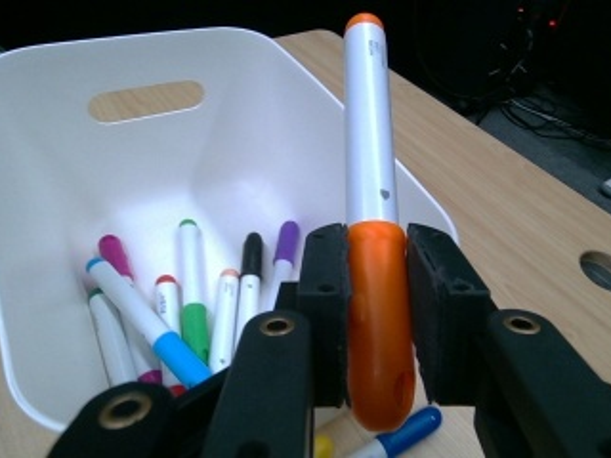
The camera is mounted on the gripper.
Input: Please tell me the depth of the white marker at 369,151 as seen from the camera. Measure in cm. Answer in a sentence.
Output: Relative to the camera, the white marker at 369,151 sits at a depth of 13 cm.
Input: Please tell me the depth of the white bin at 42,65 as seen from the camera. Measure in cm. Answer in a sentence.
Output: Relative to the camera, the white bin at 42,65 sits at a depth of 27 cm.
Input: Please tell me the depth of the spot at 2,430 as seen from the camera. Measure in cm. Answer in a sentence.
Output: Relative to the camera, the spot at 2,430 sits at a depth of 26 cm.
